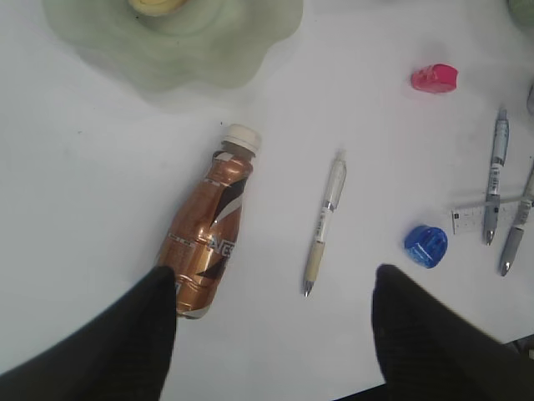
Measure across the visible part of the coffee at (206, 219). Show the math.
True span: about 5.3 cm
Edge pixels: (179, 208), (238, 232)
Span in pixels = sqrt((238 - 179)^2 + (232 - 208)^2) = 64 px
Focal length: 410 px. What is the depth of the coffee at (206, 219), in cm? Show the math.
Distance from the camera = focal length * true span / span in pixels = 410 * 5.3 / 64 = 34.0 cm
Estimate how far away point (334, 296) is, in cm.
41.4
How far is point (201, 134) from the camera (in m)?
0.383
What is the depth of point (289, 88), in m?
0.403
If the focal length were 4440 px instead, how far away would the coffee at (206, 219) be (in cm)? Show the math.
Distance from the camera = focal length * true span / span in pixels = 4440 * 5.3 / 64 = 367.7 cm
